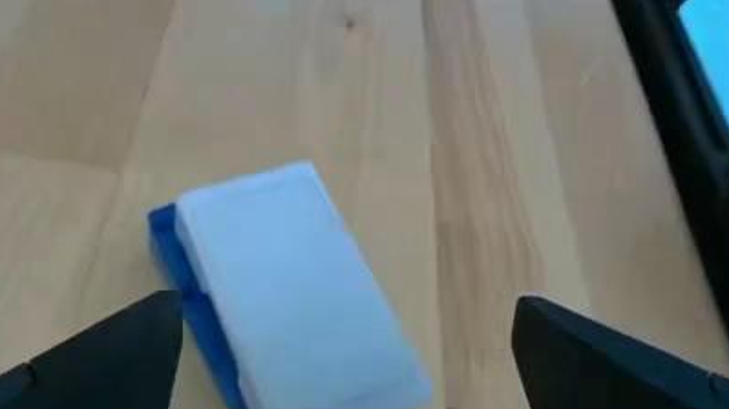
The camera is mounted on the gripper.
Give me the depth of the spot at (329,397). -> 11.4 centimeters
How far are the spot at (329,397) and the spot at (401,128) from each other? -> 11.5 centimeters
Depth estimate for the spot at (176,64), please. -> 19.5 centimeters
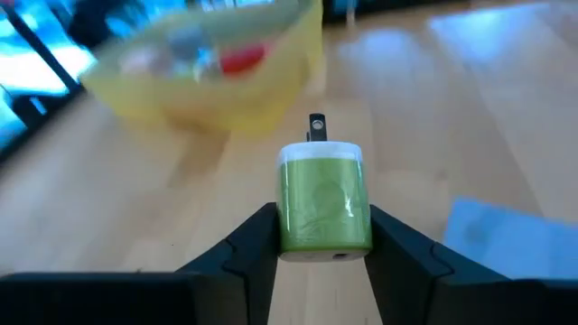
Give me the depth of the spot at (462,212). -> 16.0 centimeters
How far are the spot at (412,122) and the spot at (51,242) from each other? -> 32.7 centimeters
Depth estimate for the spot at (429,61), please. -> 31.4 centimeters
